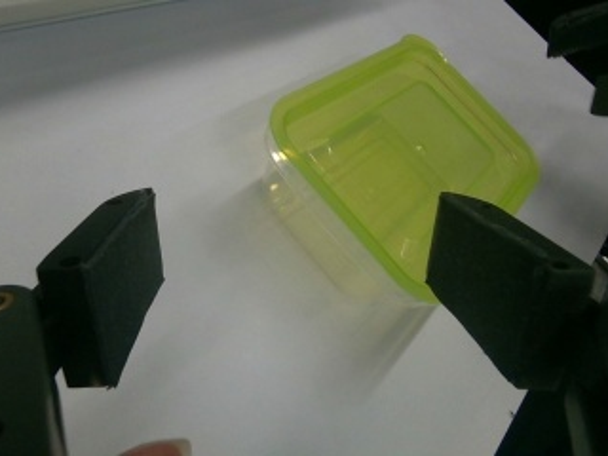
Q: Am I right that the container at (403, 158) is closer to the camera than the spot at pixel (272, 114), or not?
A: no
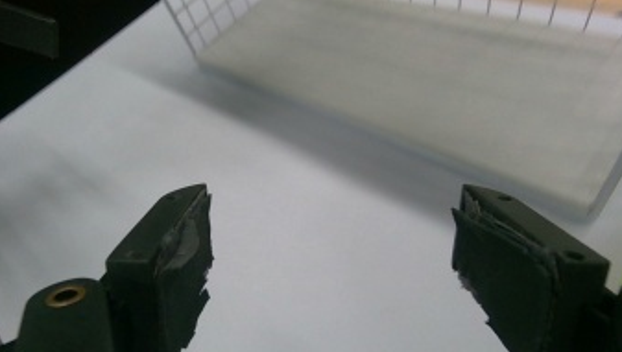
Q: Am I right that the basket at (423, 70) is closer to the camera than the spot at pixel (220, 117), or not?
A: yes
